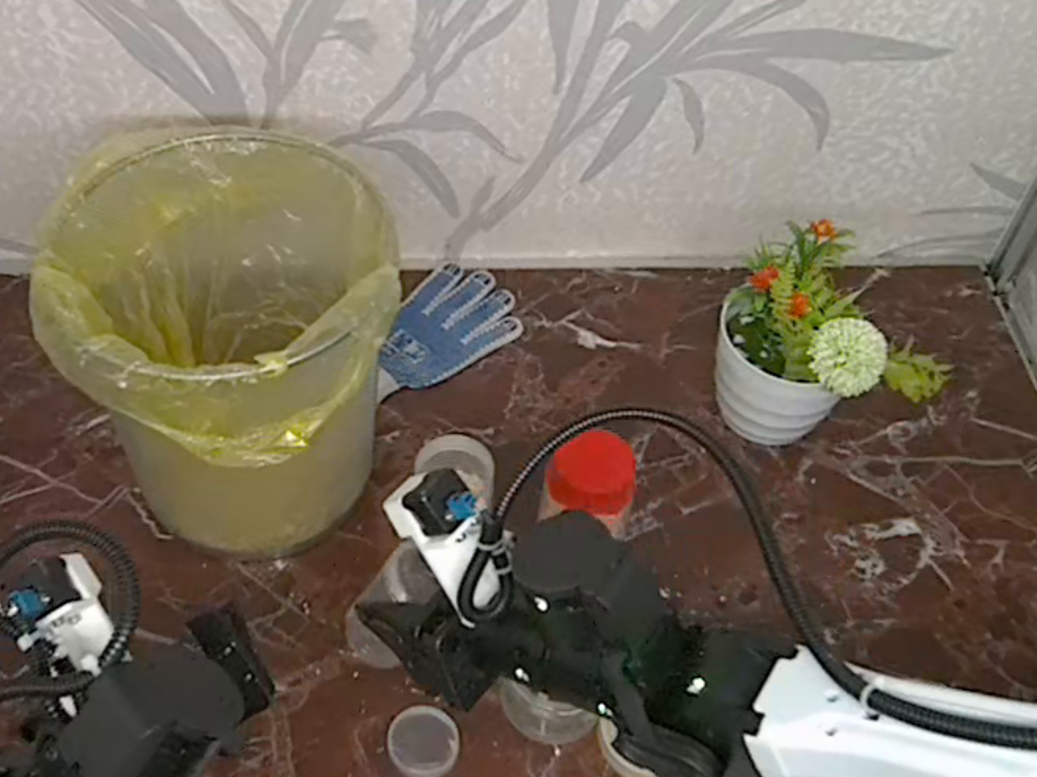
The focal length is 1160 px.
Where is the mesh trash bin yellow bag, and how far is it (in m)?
(232, 298), 1.019 m
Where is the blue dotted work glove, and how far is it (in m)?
(455, 316), 1.185 m
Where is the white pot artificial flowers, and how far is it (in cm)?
(789, 345), 98.6 cm
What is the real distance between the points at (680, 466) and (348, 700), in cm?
38.0
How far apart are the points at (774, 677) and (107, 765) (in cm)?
33.1
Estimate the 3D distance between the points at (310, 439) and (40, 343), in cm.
20.6
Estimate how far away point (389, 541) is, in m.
1.025
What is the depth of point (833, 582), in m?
1.000
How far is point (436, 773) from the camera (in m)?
0.881
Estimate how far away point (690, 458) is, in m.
1.082
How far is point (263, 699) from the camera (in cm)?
67.4
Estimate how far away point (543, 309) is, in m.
1.202
